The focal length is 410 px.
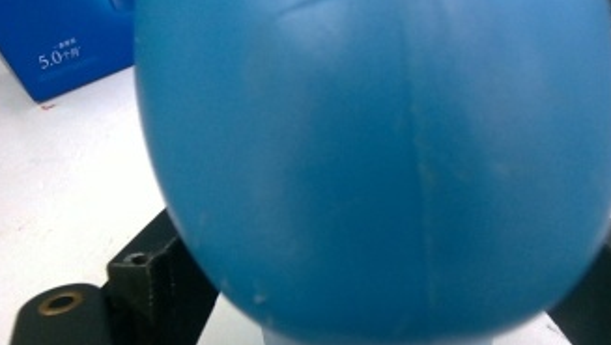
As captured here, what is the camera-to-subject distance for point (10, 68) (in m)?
0.34

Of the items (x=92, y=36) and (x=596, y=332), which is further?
(x=92, y=36)

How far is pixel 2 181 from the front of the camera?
0.28 m

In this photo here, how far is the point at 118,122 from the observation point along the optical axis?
322 millimetres

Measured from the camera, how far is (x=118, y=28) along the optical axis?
0.37 metres

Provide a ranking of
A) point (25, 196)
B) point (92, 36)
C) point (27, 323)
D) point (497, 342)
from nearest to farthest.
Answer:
point (27, 323), point (497, 342), point (25, 196), point (92, 36)

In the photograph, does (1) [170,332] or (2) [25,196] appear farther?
(2) [25,196]

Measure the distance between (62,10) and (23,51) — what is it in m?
0.04

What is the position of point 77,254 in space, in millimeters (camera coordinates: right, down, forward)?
(-123, 45, 226)

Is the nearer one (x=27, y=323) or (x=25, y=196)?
(x=27, y=323)

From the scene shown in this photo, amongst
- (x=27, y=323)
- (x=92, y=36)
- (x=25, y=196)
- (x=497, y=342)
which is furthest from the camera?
(x=92, y=36)

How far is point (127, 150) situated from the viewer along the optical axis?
0.961 feet

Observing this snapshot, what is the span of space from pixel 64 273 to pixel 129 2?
250 mm

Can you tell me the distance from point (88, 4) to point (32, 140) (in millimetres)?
120

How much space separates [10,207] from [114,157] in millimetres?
67

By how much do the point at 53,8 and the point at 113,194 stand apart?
176 millimetres

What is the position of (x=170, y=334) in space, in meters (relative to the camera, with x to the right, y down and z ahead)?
(-0.024, 0.029, 0.072)

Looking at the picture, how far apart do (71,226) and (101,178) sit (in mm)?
41

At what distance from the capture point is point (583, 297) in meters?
0.07

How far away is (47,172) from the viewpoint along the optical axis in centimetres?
28.4

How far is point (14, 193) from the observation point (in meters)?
0.27

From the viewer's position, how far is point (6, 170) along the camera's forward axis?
292mm

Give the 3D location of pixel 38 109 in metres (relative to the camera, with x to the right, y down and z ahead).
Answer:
(-0.221, -0.052, 0.351)
